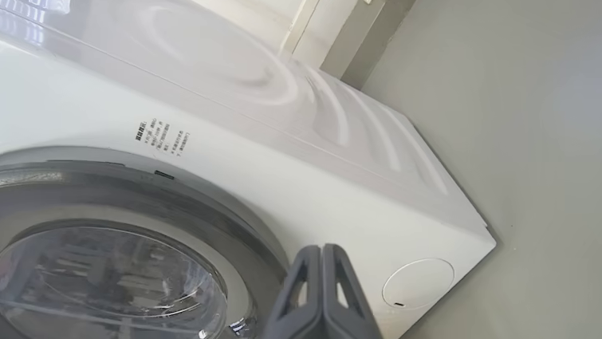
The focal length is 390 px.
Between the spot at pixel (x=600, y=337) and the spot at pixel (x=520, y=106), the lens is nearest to the spot at pixel (x=600, y=337).
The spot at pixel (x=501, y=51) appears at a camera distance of 664 mm.
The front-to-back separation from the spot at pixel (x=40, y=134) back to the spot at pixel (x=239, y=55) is 192 mm.
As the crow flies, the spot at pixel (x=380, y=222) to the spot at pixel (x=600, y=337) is 249 mm.
